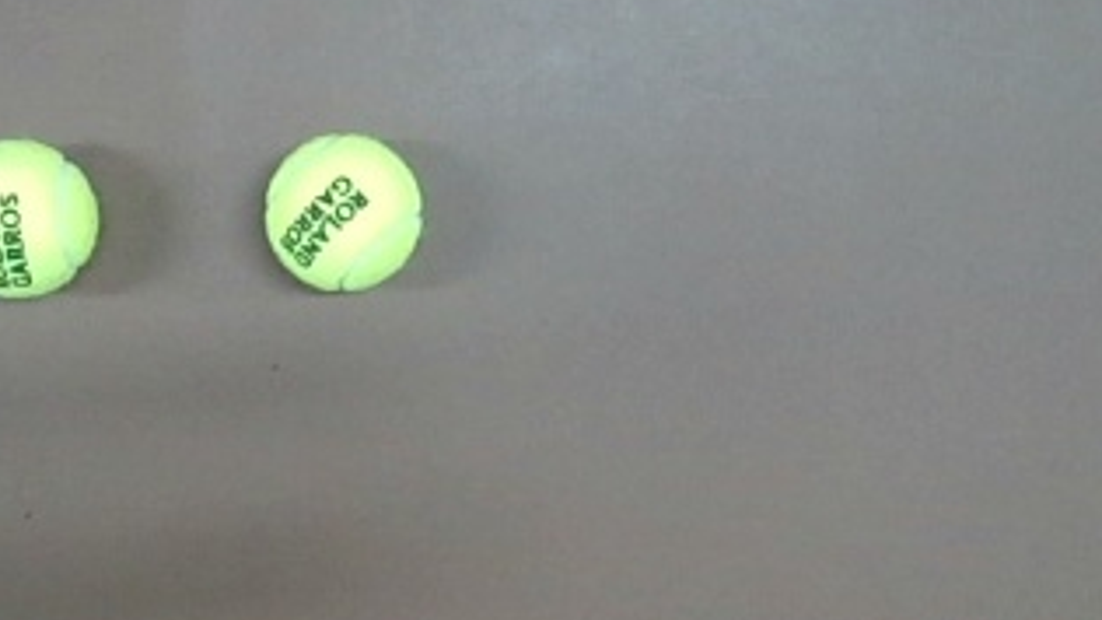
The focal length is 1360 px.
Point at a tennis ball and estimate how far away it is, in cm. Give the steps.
Position in the image: (341, 197)
Edge pixels: (267, 211), (421, 211)
Span in pixels = 421 − 267 = 154 px
Physical span ≈ 6.5 cm
Distance = focal length × physical span ÷ span in pixels = 1360 × 6.5 ÷ 154 = 57.4 cm
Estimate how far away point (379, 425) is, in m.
0.643
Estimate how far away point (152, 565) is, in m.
0.651
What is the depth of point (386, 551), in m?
0.652
